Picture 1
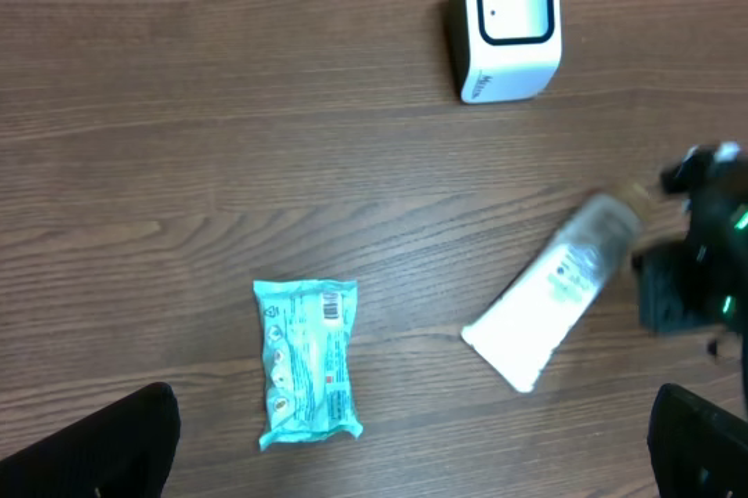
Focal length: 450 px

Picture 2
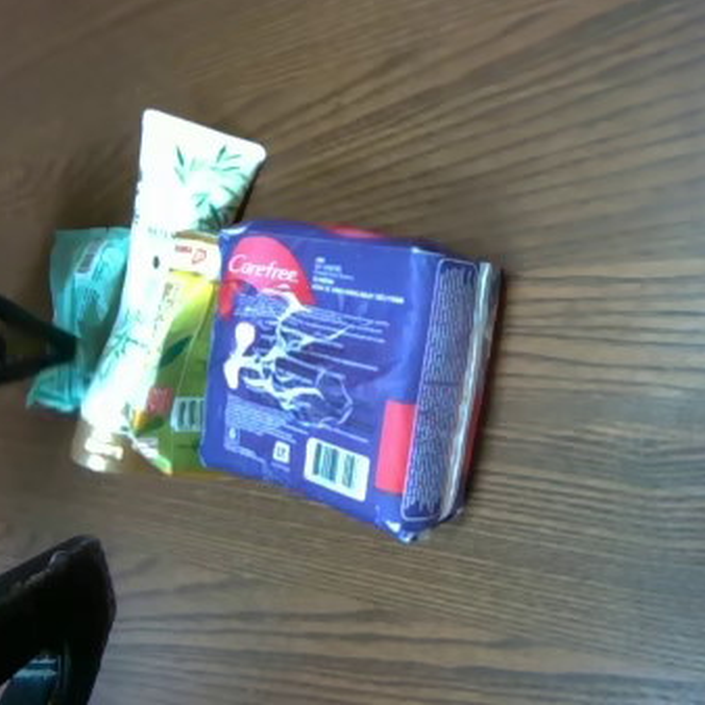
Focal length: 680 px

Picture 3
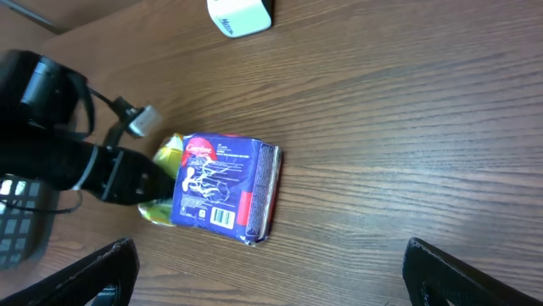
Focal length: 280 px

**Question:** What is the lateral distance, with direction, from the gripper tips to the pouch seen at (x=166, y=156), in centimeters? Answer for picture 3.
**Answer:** 14.9 cm left

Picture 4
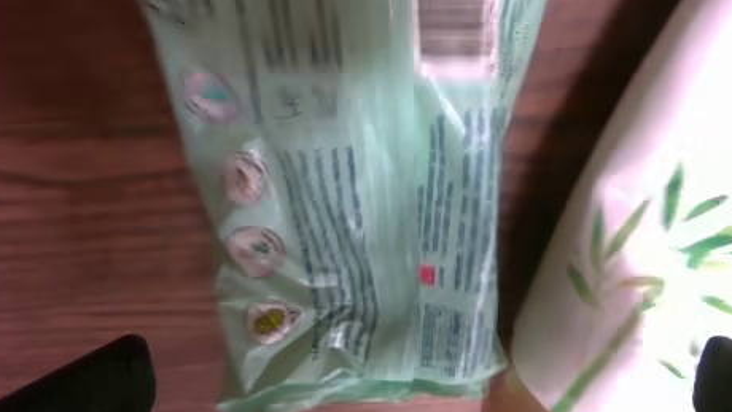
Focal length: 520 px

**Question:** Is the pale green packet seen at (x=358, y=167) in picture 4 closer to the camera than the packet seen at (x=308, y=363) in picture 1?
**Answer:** yes

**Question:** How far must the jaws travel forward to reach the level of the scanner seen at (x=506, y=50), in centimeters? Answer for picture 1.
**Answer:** 35.8 cm

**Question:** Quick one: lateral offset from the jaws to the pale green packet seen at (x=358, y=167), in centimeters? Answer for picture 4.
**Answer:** 1.0 cm left

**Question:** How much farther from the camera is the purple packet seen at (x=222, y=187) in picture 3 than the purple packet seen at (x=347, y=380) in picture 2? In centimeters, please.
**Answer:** 4.4 cm

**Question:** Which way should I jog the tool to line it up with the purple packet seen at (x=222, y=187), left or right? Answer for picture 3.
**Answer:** left

